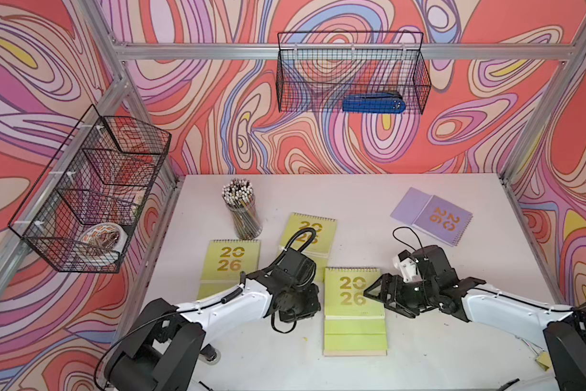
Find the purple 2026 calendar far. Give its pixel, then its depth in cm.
(433, 214), 110.8 cm
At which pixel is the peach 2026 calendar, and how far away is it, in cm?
(328, 353), 84.9 cm
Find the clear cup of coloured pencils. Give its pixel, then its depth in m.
(239, 194), 0.927 m
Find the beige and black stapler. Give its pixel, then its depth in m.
(207, 354), 0.807 m
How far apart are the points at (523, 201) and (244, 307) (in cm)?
104.1
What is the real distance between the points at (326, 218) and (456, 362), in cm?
52.9
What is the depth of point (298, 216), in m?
1.105
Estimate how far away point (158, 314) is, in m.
0.466
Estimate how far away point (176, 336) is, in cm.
44.7
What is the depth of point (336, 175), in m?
1.263
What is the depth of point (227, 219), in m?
1.005
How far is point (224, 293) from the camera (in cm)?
56.6
